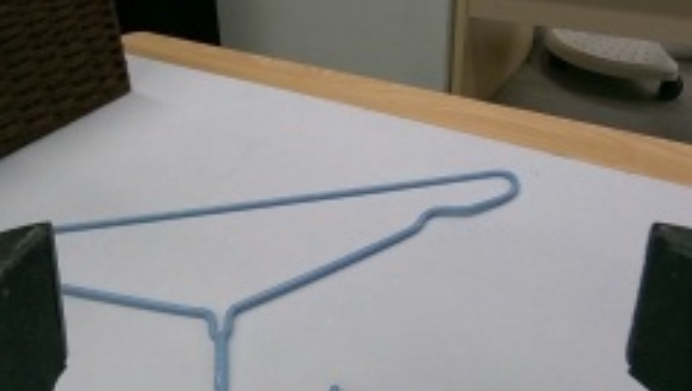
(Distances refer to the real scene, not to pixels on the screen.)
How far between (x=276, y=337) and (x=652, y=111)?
168.9cm

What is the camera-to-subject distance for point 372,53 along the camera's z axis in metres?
1.68

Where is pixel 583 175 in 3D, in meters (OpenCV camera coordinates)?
(0.154, -0.013, 0.429)

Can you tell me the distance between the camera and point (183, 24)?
68.79 inches

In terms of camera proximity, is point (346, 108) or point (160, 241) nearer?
point (160, 241)

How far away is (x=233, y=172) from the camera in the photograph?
0.45 m

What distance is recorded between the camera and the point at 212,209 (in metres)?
0.41

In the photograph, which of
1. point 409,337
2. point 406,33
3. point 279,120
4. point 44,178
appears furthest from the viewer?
point 406,33

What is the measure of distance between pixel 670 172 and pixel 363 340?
273 millimetres

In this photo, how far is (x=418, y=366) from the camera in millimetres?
299

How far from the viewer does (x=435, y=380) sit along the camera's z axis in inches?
11.51

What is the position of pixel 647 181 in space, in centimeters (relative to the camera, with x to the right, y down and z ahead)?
(19.2, -0.9, 42.2)

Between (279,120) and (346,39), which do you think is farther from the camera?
(346,39)

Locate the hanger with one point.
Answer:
(256, 282)

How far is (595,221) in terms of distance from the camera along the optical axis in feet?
1.27

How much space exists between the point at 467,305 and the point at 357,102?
11.37 inches

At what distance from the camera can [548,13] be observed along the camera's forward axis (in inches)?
57.68

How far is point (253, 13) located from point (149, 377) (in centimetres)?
161.2
